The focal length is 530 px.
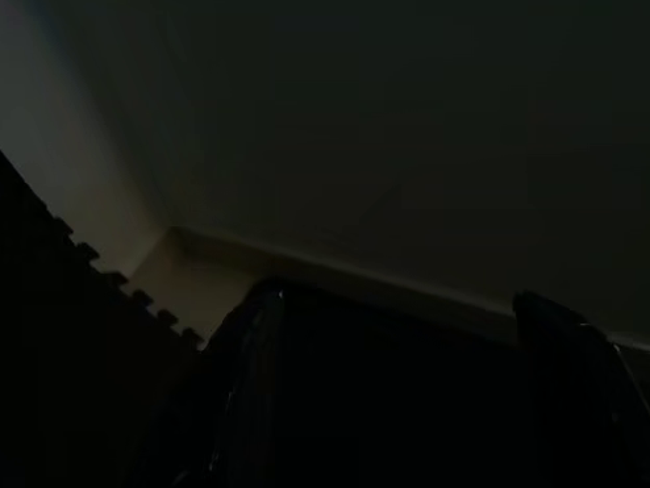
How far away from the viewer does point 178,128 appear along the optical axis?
81.3cm

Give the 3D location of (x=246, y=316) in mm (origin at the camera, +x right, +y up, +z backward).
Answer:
(-14, -13, -93)

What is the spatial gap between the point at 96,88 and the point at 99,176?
136 mm

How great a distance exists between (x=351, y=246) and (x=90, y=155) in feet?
1.42

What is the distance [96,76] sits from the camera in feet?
2.64

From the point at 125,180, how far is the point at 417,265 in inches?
19.86

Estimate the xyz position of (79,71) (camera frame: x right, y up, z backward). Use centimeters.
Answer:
(-36.0, 25.4, -79.9)

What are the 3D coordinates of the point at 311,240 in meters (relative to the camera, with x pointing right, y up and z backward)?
(-0.021, 0.006, -0.877)

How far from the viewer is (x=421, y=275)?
2.711 ft

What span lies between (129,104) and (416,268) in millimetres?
505

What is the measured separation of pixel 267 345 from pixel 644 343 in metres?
0.82

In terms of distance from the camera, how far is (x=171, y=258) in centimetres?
102.2

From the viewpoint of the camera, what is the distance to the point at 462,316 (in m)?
0.85

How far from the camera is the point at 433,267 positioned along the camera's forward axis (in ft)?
2.63

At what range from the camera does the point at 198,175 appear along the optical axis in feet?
2.87

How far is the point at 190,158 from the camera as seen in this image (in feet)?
2.79

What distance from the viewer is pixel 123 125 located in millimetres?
860
